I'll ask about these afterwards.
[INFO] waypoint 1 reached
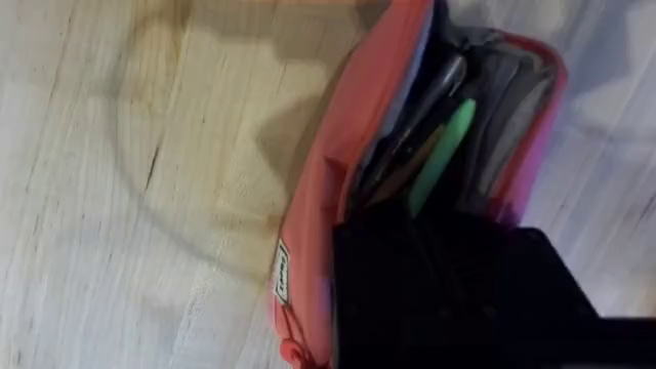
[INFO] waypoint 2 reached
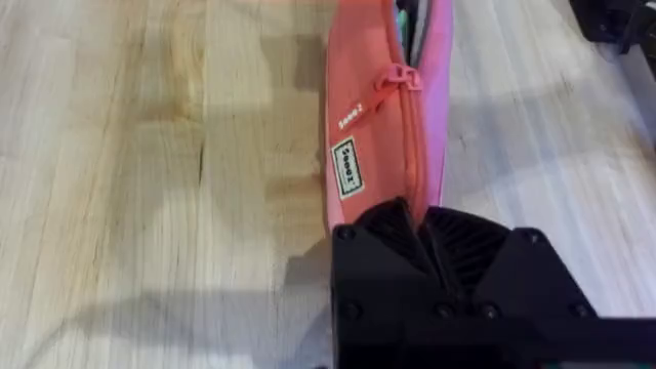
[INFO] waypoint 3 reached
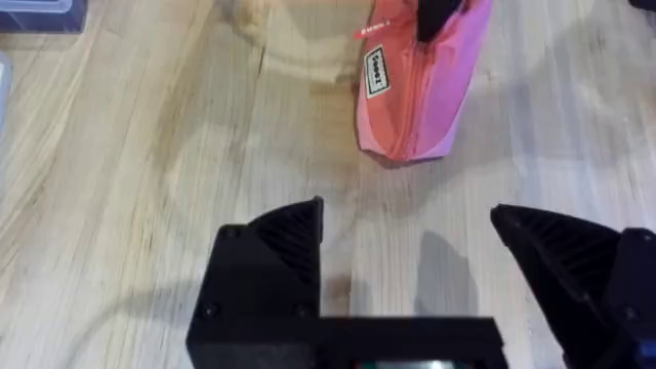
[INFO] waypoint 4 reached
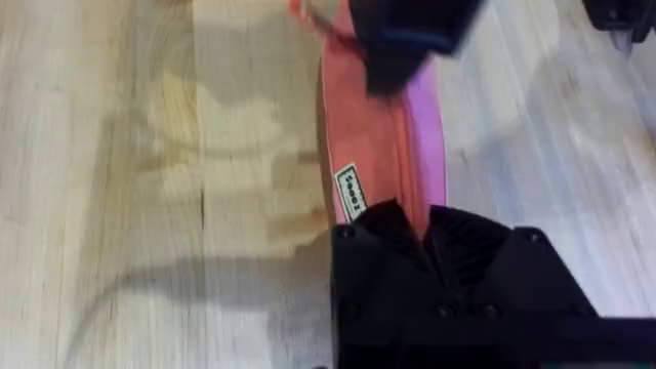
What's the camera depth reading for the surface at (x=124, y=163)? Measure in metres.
0.28 metres
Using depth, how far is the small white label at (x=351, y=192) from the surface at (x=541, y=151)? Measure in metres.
0.20 metres
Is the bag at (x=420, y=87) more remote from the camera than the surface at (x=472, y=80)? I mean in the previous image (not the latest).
no
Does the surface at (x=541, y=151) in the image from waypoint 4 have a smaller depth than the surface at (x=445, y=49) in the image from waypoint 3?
no
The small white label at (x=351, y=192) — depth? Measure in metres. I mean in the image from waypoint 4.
0.22 metres
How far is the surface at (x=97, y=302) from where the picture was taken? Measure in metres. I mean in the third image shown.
0.25 metres
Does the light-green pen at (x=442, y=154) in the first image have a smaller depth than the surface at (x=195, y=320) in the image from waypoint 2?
yes
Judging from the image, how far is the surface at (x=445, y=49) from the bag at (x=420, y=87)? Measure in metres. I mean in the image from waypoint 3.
0.03 metres
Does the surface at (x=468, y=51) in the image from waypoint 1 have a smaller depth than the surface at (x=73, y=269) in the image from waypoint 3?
yes
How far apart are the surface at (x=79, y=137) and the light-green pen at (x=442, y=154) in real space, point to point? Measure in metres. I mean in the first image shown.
0.22 metres
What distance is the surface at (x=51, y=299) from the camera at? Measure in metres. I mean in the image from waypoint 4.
0.24 metres
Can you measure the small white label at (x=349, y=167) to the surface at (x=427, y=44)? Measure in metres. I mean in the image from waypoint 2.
0.08 metres
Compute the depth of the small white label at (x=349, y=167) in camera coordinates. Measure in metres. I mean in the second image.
0.22 metres
